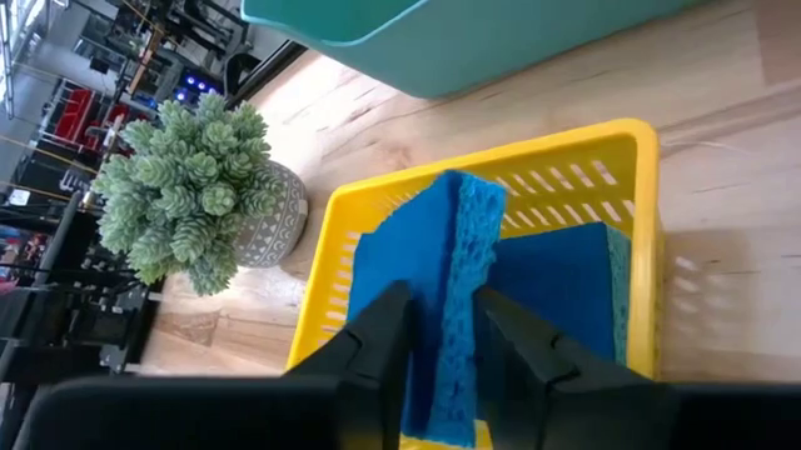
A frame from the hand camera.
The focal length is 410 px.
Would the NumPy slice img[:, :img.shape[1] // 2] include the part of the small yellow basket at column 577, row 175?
no

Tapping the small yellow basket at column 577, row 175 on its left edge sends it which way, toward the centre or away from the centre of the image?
away from the centre

